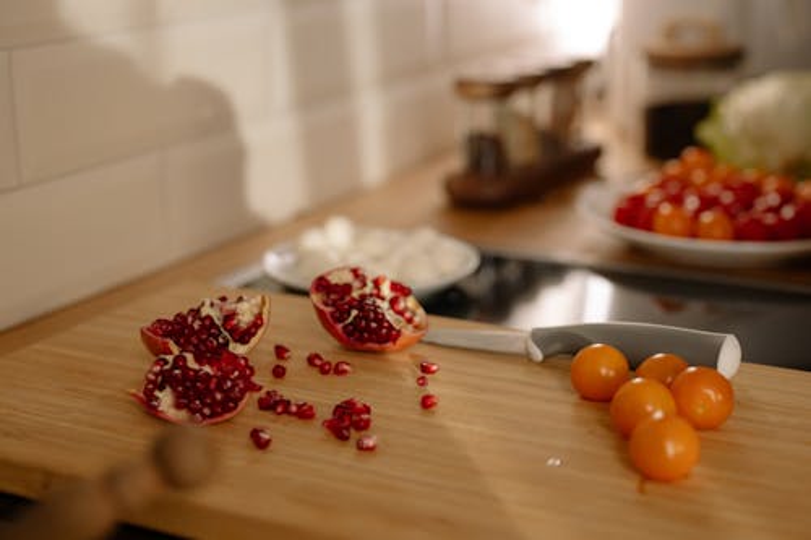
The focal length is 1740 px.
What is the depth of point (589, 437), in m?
0.918
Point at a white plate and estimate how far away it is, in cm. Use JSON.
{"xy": [420, 287], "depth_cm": 116.0}
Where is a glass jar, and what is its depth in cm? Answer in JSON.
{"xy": [484, 122], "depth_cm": 149.6}
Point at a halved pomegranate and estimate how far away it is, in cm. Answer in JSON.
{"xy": [210, 328], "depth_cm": 100.0}
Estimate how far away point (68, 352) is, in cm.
102.4
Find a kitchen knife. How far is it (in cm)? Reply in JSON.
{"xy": [600, 333], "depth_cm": 101.6}
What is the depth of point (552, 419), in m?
0.938
